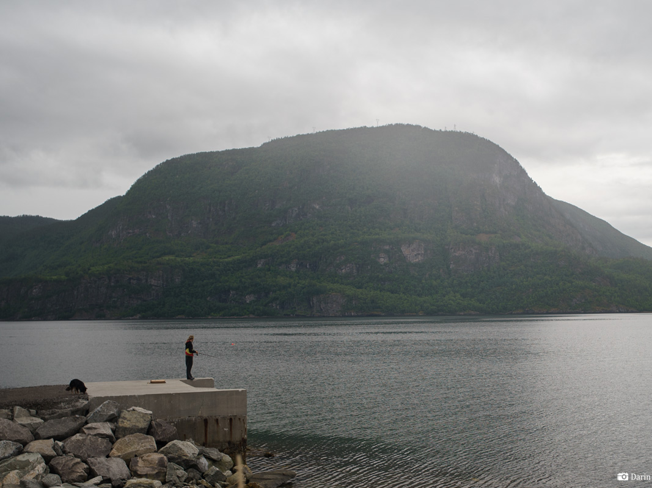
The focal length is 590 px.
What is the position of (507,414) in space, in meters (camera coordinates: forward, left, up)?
(31.28, -9.62, -9.08)

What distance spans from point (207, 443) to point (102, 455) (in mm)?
3974

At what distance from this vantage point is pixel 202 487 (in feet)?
60.6

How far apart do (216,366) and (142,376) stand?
8.07 m

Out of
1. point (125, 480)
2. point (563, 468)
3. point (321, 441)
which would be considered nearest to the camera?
point (125, 480)

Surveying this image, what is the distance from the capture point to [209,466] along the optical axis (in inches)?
785

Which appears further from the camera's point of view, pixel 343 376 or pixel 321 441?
pixel 343 376

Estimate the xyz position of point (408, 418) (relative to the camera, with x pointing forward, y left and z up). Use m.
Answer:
(30.42, -4.25, -9.01)

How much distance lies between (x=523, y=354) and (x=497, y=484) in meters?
49.1

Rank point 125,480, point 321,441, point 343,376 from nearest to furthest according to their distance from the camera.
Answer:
point 125,480
point 321,441
point 343,376

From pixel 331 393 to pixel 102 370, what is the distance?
2693 cm

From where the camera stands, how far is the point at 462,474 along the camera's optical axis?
68.5 feet

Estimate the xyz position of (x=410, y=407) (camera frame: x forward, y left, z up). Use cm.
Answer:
(3339, -477, -930)

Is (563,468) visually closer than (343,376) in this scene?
Yes

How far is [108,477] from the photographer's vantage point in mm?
17793

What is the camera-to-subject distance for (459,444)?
81.6ft

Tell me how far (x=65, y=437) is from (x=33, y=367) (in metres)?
45.3

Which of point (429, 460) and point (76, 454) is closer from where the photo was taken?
point (76, 454)

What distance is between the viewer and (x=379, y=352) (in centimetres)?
6879

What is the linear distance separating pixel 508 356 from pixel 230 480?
4936 centimetres

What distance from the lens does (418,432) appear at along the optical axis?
2709cm

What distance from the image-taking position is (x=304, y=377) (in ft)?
155

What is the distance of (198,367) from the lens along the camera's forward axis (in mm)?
54928
